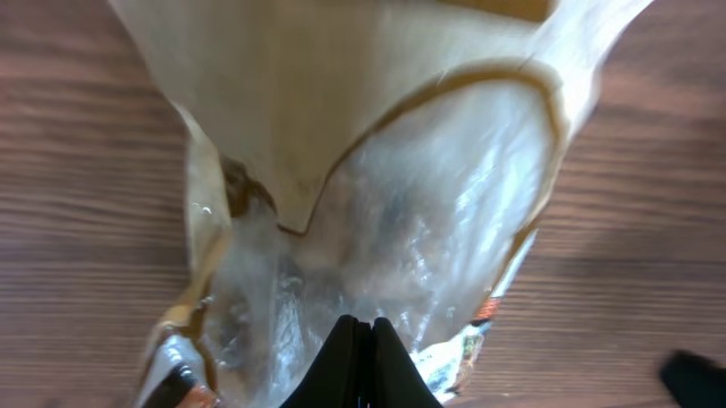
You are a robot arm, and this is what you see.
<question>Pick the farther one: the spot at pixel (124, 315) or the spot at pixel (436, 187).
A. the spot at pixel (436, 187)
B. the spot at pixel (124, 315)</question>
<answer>B. the spot at pixel (124, 315)</answer>
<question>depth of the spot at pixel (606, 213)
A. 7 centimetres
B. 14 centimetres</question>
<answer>B. 14 centimetres</answer>
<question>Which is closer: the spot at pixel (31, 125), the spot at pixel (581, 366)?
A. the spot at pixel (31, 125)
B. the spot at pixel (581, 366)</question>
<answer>A. the spot at pixel (31, 125)</answer>
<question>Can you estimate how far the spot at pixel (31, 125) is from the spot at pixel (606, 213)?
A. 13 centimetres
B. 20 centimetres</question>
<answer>B. 20 centimetres</answer>
